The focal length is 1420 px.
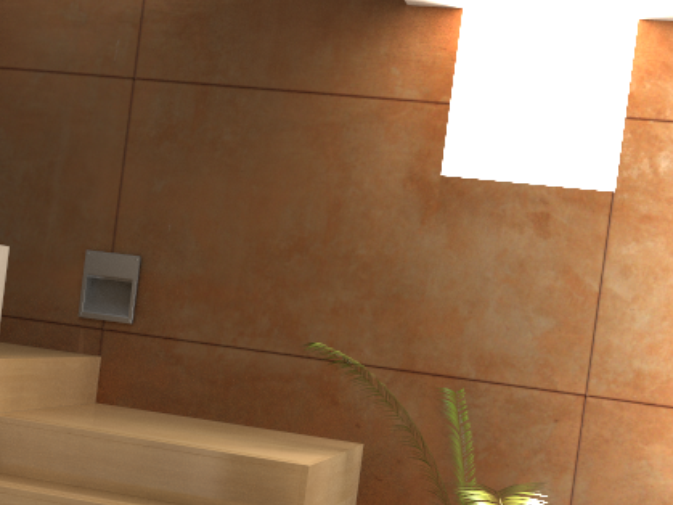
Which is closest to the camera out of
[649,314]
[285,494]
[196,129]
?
[285,494]

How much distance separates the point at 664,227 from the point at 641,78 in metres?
0.52

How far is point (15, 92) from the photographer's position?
5557mm

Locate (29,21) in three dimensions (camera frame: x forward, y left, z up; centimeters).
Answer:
(556, 120, 91)

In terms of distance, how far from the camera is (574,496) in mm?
5078

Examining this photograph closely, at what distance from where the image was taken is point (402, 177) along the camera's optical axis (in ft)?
17.3

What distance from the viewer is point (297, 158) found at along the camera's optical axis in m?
5.33

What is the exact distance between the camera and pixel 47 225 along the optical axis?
550 centimetres

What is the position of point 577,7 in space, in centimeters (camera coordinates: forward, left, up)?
(507, -81, 83)

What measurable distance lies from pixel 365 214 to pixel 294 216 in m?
0.26

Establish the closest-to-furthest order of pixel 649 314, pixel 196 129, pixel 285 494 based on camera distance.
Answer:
pixel 285 494, pixel 649 314, pixel 196 129

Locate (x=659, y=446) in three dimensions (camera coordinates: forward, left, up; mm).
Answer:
(5041, -1101, -669)

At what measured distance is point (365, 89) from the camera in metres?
5.31

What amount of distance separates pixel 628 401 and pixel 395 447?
82 centimetres

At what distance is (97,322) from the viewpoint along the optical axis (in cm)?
544

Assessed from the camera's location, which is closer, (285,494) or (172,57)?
(285,494)

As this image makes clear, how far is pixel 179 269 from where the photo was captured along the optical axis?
212 inches

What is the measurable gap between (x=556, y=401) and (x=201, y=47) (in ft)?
6.07

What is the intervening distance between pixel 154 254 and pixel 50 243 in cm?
43

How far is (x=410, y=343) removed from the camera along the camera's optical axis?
17.1ft

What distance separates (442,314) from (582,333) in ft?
1.60

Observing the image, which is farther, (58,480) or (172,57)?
(172,57)
